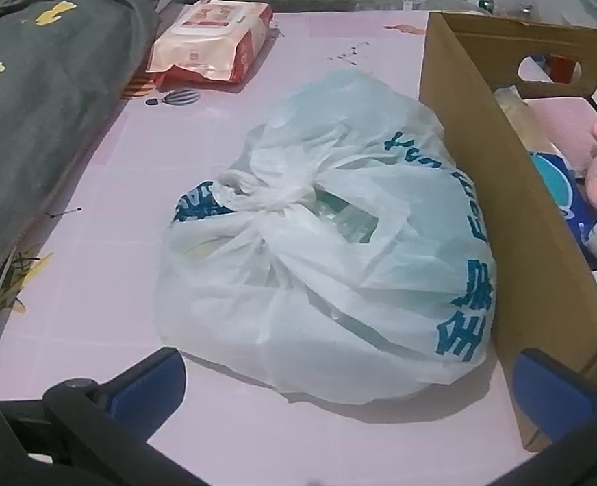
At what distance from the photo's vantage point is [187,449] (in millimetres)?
270

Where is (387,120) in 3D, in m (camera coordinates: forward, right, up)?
(0.312, 0.055, 0.077)

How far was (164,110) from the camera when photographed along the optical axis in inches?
20.58

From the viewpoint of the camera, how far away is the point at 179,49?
0.54 metres

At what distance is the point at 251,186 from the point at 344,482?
187 mm

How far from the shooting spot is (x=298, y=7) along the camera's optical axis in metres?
2.08

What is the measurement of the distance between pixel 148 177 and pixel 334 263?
25.3cm

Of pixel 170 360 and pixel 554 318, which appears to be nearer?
pixel 170 360

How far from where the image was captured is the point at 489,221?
0.31 m

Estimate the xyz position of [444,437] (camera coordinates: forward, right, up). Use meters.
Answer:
(0.269, 0.082, -0.112)

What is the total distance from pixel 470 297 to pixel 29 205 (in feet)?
1.09

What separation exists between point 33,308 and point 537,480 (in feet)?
1.17

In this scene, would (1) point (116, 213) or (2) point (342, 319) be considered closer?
(2) point (342, 319)

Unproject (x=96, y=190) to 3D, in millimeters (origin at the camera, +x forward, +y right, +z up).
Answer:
(427, -180, 46)

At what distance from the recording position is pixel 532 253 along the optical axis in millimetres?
253

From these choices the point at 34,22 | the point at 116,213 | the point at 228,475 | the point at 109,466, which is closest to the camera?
the point at 109,466

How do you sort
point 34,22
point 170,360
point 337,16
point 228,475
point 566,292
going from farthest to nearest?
point 337,16 > point 34,22 > point 228,475 > point 566,292 > point 170,360

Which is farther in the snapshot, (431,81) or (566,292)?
(431,81)

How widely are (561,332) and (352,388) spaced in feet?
0.36

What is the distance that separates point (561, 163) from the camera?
38.4 centimetres

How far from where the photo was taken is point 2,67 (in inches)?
16.68

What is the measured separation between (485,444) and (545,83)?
1.267 ft

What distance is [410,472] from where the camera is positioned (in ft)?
0.84
